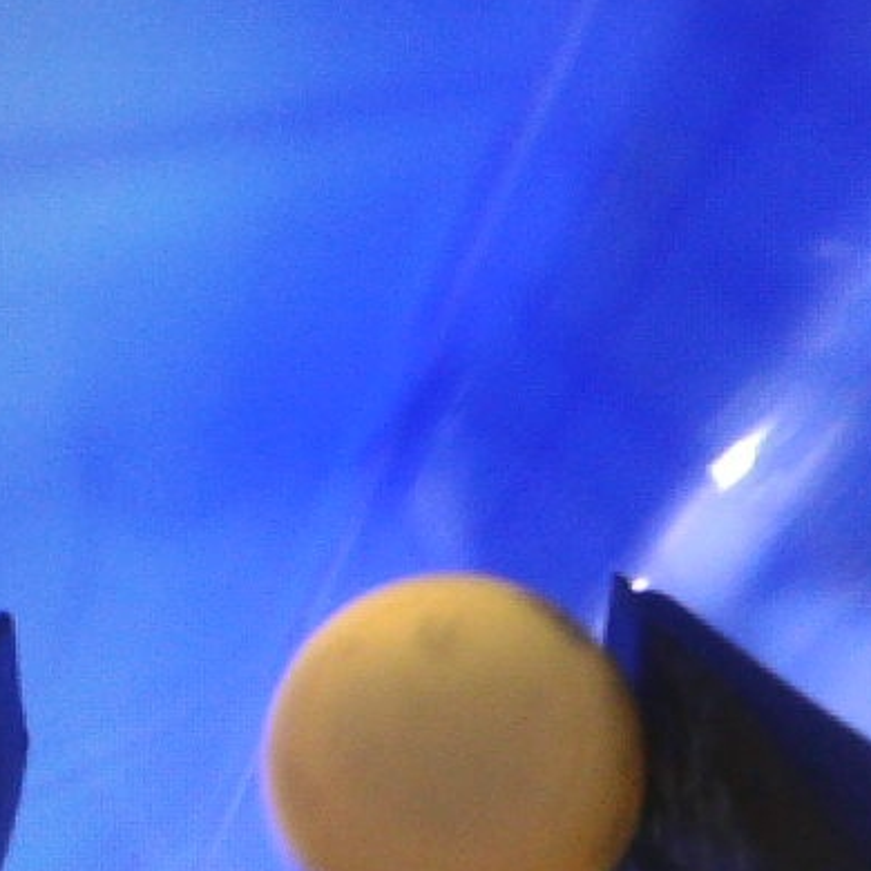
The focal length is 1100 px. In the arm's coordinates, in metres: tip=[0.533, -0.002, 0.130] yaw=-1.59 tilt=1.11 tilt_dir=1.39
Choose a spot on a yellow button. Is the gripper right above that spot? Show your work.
Yellow button: pixel (450, 755)
Going straight down, the gripper lands at: (316, 687)
Error right in the picture ≈ 0.018 m
Error up in the picture ≈ 0.000 m
Picture right, in the arm's axes = (cos(yaw), sin(yaw)) = (cos(-1.59), sin(-1.59)) = (-0.019, -1.000)
Picture up, in the arm's axes = (-sin(yaw), cos(yaw)) = (1.000, -0.019)
Move = error right × picture right + error up × picture up = 0.018 × (-0.019, -1.000) + 0.000 × (1.000, -0.019) = (0.000, -0.018) m
Target = tip + move = (0.533, -0.002) + (0.000, -0.018) = (0.533, -0.020) m
Length of the move = √(0.000² + (-0.018)²) = 0.018 m
Lined up (within 0.02 m)? 0.018 < 0.02, so yes
